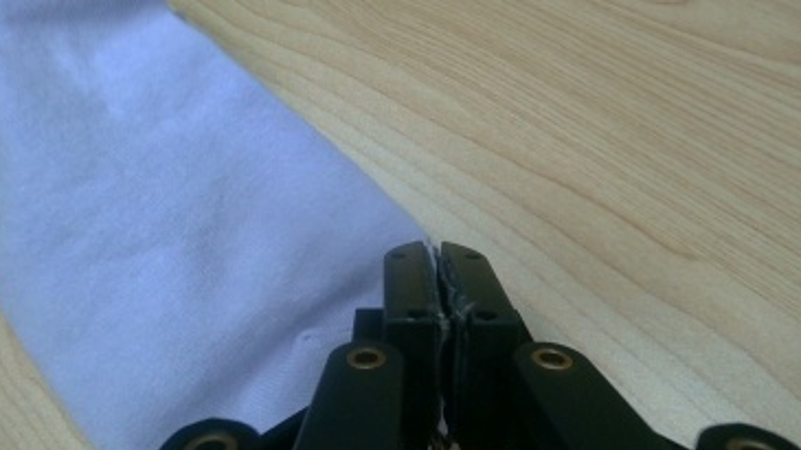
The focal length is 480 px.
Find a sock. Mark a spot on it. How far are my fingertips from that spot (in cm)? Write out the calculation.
Where the fingertips would meet: pixel (420, 299), depth ~ 11.2 cm
Sock: pixel (139, 231), depth ~ 12.3 cm
Forward = object depth - fingertip depth = 12.3 - 11.2 = 1.1 cm
Right of the fingertips ~ -7.2 cm
Down from the fingertips ~ -1.7 cm
Distance = sqrt(forward**2 + right**2 + down**2) = sqrt(1.1**2 + (-7.2)**2 + (-1.7)**2) = 7.5 cm
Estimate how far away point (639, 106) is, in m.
0.154
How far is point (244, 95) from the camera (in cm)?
14.7
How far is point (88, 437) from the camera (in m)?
0.115
